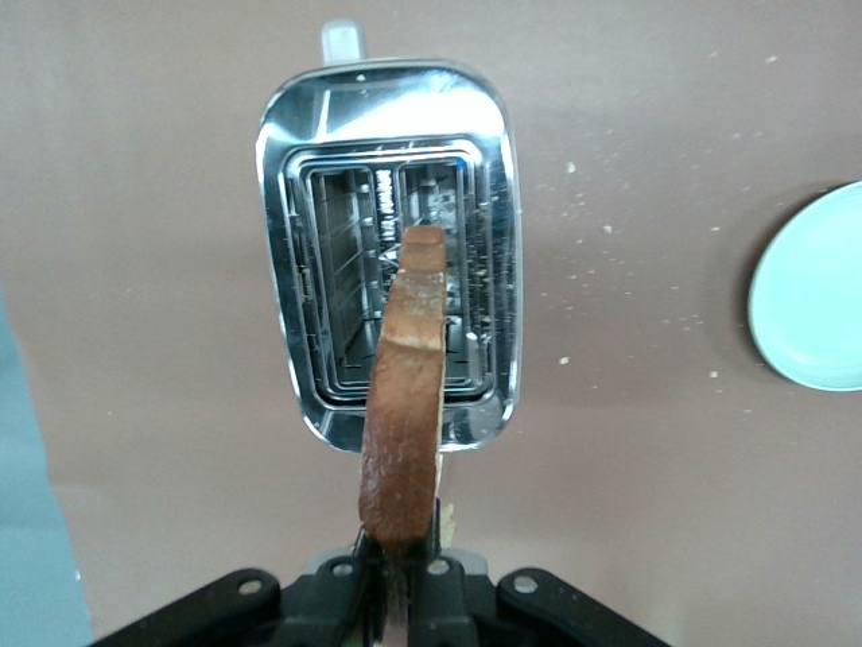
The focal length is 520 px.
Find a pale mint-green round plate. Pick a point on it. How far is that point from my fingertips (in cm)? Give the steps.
Where the fingertips would meet: at (402, 526), depth: about 16.4 cm
Pale mint-green round plate: at (806, 286), depth: about 48.4 cm
Forward = object depth - fingertip depth = 48.4 - 16.4 = 32.0 cm
Right of the fingertips: about 35.7 cm
Down from the fingertips: about -10.2 cm
Distance = sqrt(forward^2 + right^2 + down^2) = sqrt(32.0^2 + 35.7^2 + (-10.2)^2) = 49.0 cm
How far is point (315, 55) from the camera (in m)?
0.445
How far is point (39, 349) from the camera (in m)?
0.551
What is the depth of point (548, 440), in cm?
55.6
